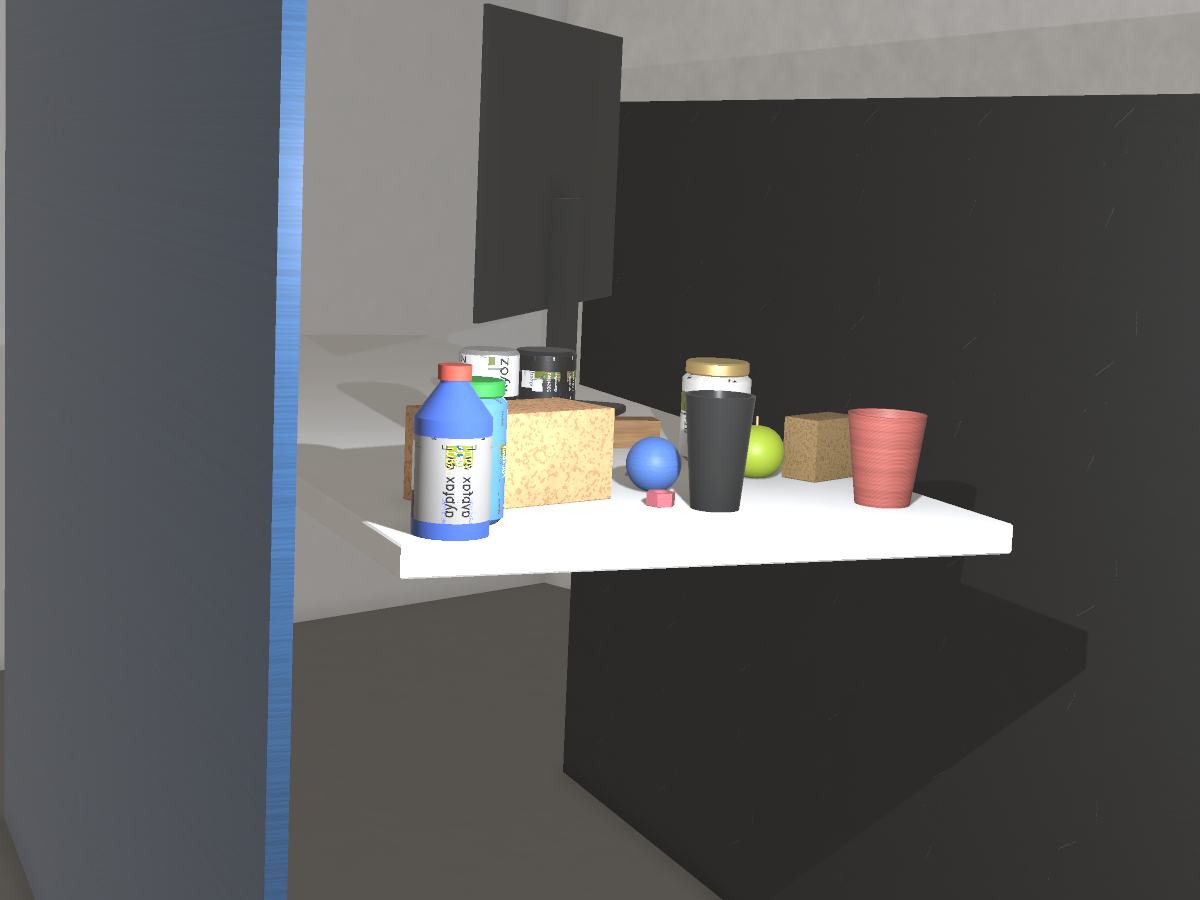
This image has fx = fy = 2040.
closest between the bottle @ column 452, row 460 and the ball @ column 653, row 464 = The bottle.
the monitor @ column 546, row 170 distance from viewpoint = 8 ft.
lens-to-surface at column 525, row 768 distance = 13 ft.
the surface at column 549, row 477 observed depth = 6 ft.
nearer the camera, the surface at column 874, row 433 or the surface at column 766, row 876 = The surface at column 874, row 433.
